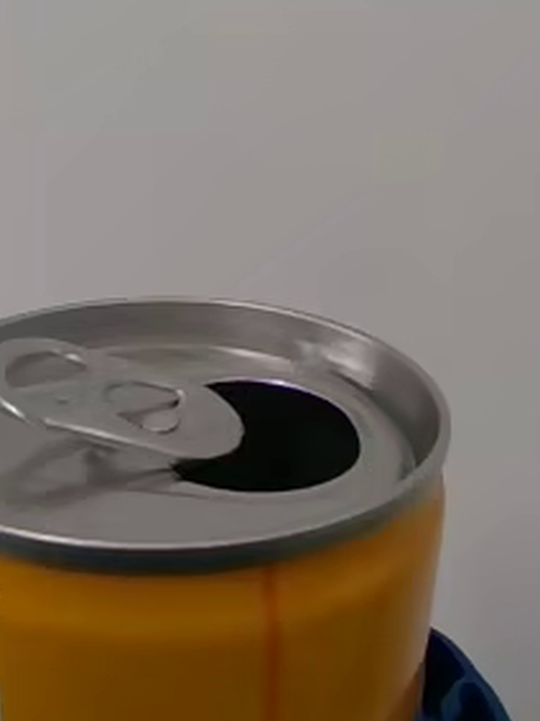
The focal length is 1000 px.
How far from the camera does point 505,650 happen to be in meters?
0.237

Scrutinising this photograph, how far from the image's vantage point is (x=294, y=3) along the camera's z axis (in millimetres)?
194

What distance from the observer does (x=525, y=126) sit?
18.6cm

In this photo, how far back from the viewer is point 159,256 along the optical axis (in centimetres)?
23.1

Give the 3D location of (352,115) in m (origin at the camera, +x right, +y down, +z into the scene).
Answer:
(0.016, -0.049, 0.199)

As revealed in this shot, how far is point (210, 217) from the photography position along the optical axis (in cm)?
22.2

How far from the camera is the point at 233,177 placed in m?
0.215

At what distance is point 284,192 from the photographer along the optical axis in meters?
0.212

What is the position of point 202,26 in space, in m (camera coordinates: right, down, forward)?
(-0.014, -0.069, 0.203)

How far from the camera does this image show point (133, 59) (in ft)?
0.698

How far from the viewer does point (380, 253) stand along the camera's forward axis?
209mm
